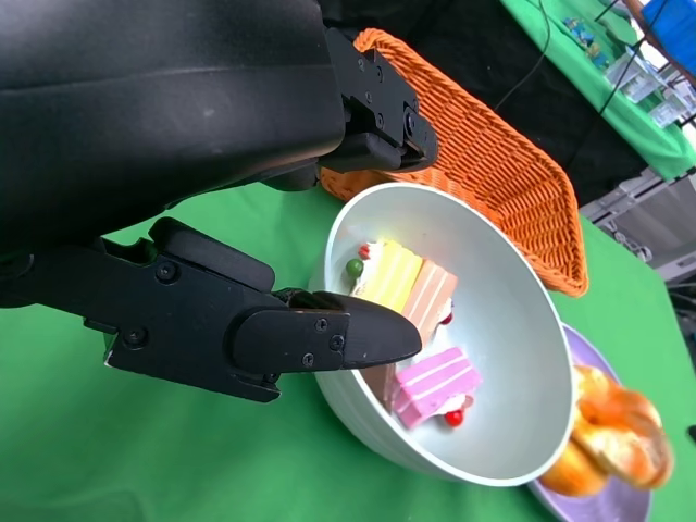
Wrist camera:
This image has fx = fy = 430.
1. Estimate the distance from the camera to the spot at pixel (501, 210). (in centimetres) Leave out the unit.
50.9
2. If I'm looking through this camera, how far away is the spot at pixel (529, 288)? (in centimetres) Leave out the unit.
33.7
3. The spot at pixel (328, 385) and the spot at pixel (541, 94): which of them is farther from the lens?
spot at pixel (541, 94)
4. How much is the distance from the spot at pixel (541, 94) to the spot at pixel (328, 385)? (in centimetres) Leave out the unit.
91.6
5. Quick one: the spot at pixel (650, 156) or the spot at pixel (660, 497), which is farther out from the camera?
spot at pixel (650, 156)
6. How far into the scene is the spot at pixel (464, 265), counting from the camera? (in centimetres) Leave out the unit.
35.8
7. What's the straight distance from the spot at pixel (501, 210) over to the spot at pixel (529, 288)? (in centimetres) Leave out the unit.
19.5
